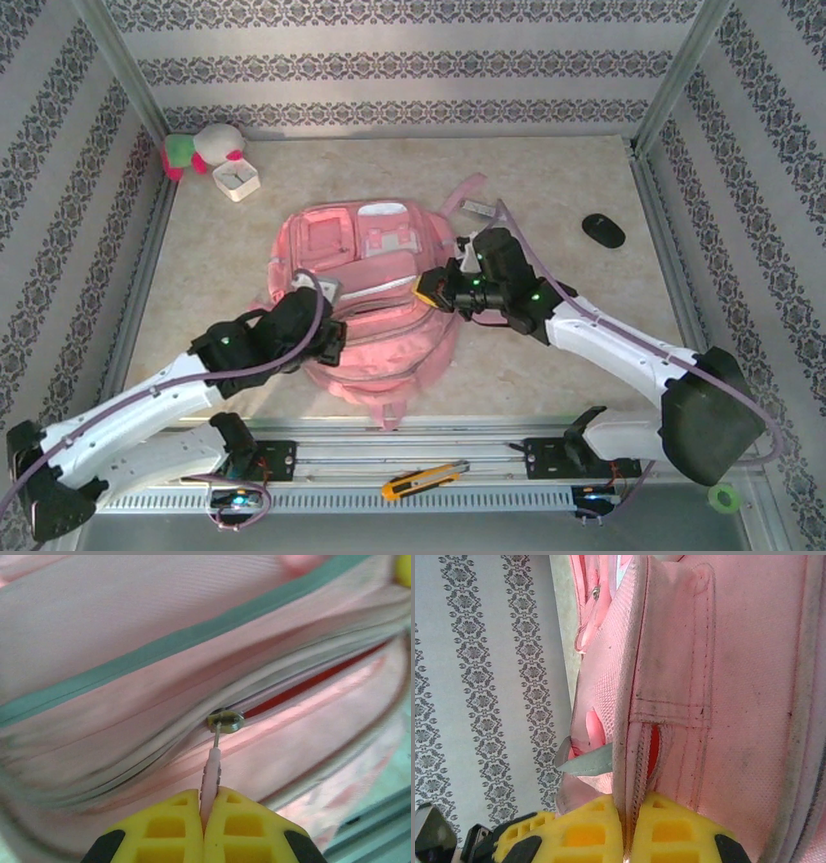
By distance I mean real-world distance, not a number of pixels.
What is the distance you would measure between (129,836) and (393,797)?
1.151ft

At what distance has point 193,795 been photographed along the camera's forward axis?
0.09 m

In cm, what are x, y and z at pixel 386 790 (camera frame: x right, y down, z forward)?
(22.1, 9.5, 29.7)

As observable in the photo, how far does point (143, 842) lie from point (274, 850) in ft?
0.10

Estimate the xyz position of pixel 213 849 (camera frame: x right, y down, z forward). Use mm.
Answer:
(3, 32, 57)

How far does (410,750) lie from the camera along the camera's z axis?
0.32m

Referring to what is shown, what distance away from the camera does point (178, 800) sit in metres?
0.08

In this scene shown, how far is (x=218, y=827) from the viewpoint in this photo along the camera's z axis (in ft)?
0.22

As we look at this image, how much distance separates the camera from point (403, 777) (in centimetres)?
30.6

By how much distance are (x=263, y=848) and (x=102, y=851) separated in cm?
3.7

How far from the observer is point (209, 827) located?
0.07 m

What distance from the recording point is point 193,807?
7.7 cm

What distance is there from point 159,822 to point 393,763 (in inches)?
13.54

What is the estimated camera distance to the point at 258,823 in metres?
0.07

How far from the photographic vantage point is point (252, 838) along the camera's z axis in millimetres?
61

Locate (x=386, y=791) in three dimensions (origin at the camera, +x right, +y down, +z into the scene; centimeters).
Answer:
(22.0, 9.6, 29.7)
